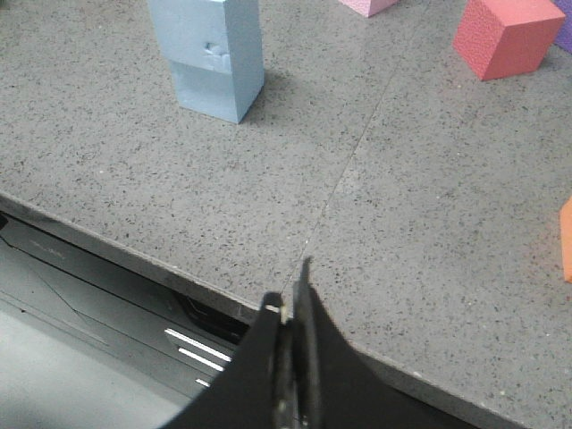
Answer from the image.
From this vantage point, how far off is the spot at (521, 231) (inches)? approximately 12.9in
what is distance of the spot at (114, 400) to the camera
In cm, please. approximately 108.2cm
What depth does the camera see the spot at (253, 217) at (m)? approximately 0.332m
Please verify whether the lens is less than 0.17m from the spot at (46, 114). no
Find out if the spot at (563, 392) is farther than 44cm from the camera no
